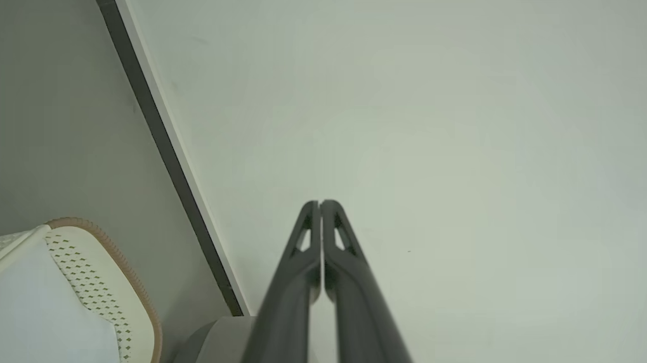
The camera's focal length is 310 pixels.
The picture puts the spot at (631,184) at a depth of 71cm.
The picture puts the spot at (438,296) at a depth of 92cm.
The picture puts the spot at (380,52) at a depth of 63cm.
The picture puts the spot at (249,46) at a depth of 64cm.
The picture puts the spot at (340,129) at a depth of 71cm.
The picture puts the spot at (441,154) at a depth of 72cm.
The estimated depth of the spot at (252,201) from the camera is 81cm.
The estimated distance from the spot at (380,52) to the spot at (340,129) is 18cm.
